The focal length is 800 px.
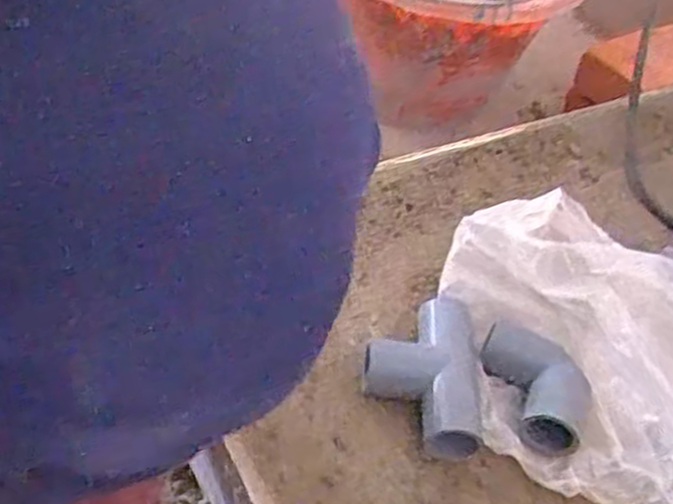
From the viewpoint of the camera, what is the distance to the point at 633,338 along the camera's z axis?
40.0 centimetres

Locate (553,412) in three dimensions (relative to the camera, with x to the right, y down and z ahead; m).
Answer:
(0.107, 0.079, 0.411)

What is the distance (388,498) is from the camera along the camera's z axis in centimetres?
38.7

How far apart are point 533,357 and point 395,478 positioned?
9.8 centimetres

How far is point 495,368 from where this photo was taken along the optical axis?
1.413 ft

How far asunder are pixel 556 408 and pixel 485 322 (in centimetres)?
5.9

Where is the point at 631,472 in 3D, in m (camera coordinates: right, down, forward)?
(0.138, 0.103, 0.395)

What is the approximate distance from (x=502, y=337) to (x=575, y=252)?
5.9cm

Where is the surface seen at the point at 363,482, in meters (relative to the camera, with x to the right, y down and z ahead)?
(0.012, 0.110, 0.389)

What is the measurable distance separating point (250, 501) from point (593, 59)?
49.9 centimetres

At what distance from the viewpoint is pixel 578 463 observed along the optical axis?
1.306 feet

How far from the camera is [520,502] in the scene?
398mm

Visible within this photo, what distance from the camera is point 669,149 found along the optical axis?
1.968ft

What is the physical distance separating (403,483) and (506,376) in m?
0.080

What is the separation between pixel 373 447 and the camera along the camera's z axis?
405 millimetres

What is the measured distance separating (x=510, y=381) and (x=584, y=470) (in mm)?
55

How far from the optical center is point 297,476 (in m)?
0.385

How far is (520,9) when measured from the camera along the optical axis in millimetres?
567
